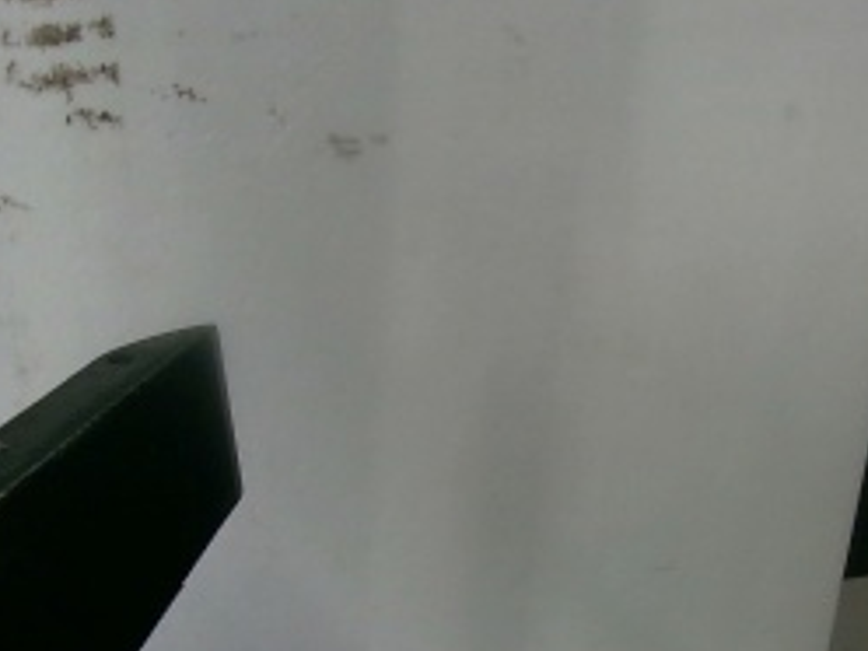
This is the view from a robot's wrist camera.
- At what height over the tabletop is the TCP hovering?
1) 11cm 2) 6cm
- 1
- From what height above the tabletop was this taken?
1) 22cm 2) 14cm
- 1
